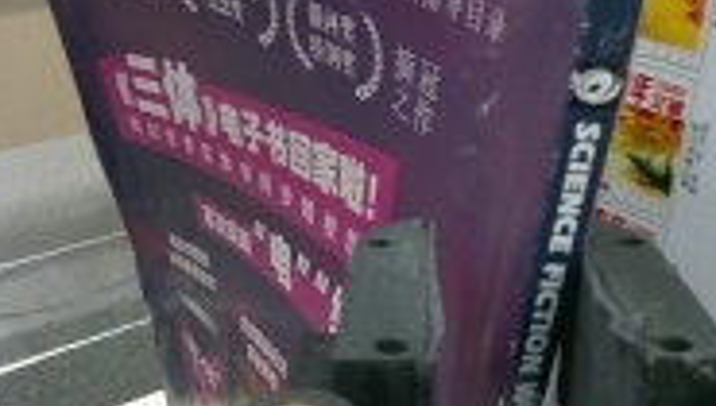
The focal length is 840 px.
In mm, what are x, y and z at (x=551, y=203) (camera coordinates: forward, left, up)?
(85, -20, 0)

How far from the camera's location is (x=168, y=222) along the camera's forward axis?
228mm

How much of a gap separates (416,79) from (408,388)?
4.9cm

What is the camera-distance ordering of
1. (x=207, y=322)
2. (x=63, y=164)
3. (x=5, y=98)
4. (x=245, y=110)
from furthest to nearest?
(x=63, y=164) > (x=5, y=98) > (x=207, y=322) > (x=245, y=110)

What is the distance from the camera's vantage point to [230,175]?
0.631ft

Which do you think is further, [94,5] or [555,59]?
[94,5]

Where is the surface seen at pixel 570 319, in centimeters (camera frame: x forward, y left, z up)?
(9.2, -2.4, -1.3)

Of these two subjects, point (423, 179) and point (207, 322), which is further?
point (207, 322)

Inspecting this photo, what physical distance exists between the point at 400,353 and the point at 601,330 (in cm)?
2.1

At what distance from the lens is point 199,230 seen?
214 millimetres

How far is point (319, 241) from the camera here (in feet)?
0.56

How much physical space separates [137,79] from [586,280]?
150 millimetres

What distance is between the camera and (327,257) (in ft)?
0.56

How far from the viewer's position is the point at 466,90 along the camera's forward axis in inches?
3.86

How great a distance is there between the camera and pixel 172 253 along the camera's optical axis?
0.23 metres

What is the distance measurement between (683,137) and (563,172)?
4.57 inches

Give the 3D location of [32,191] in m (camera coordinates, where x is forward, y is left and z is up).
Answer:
(2.091, 0.777, 0.026)

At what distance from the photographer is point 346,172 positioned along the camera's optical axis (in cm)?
15.0

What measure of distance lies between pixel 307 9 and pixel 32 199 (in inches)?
81.60

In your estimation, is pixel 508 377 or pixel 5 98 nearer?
pixel 508 377

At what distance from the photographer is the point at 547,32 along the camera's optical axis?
0.08 meters

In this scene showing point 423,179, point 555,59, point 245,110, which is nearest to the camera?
point 555,59
